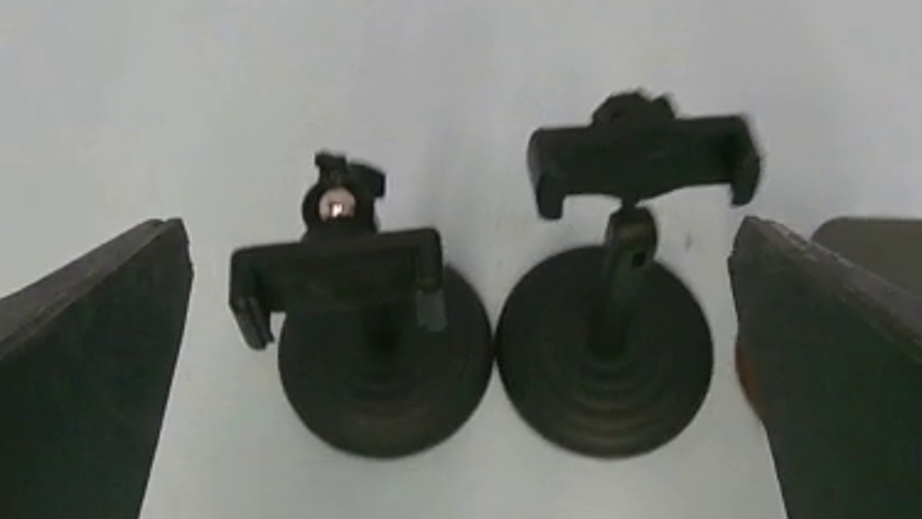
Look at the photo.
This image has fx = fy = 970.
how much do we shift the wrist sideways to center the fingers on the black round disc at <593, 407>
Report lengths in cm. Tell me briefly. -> That's 6.3 centimeters to the right.
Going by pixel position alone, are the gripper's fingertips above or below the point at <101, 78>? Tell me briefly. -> The gripper's fingertips appear below the point at <101, 78> in the camera image.
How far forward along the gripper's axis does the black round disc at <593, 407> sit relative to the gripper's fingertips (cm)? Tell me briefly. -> The black round disc at <593, 407>: 11.0 centimeters.
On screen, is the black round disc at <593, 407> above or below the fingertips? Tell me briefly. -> In the image, the black round disc at <593, 407> is below the fingertips.
